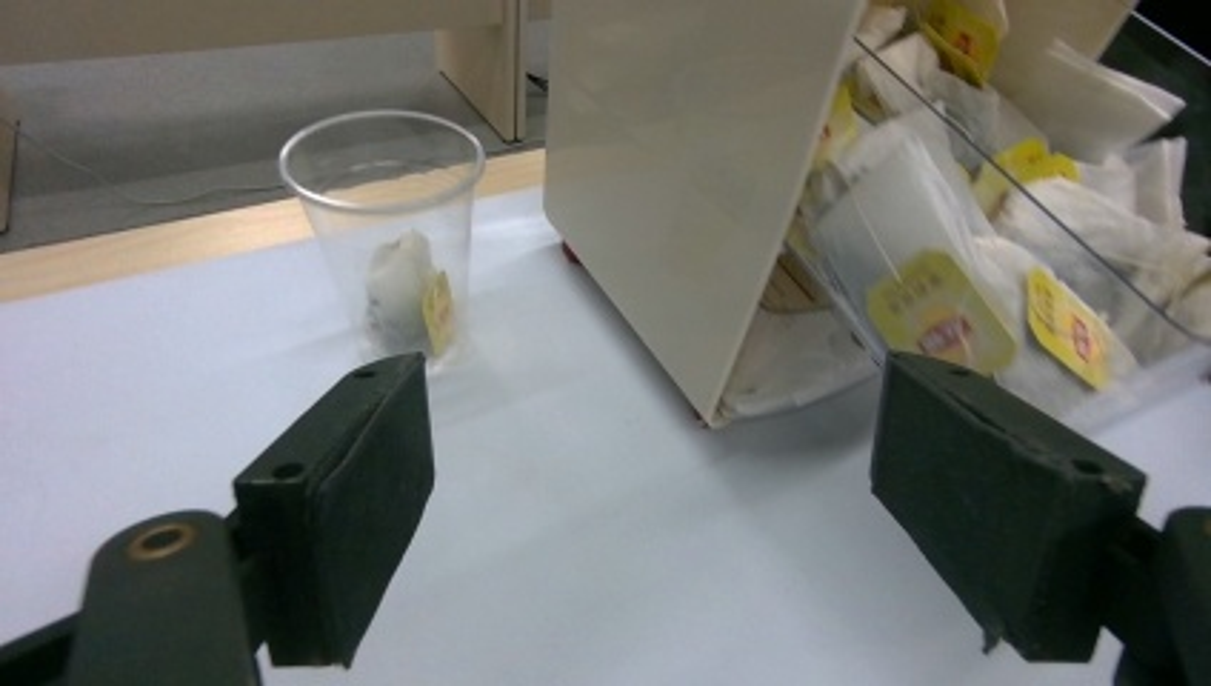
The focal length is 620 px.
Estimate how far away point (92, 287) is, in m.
0.296
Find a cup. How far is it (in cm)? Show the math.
Location: (381, 167)
Opposite edges: (361, 351), (388, 109)
Apparent span = √((388 − 361)² + (351 − 109)²) = 244 px
Physical span ≈ 10.1 cm
Distance = focal length × physical span ÷ apparent span = 620 × 10.1 ÷ 244 = 25.7 cm
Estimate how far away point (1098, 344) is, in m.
0.158
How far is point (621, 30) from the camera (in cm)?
22.0
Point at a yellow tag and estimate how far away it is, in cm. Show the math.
Location: (1069, 332)
Opposite edges: (1028, 290), (1107, 369)
Apparent span = √((1107 − 1028)² + (369 − 290)²) = 112 px
Physical span ≈ 2.7 cm
Distance = focal length × physical span ÷ apparent span = 620 × 2.7 ÷ 112 = 14.9 cm
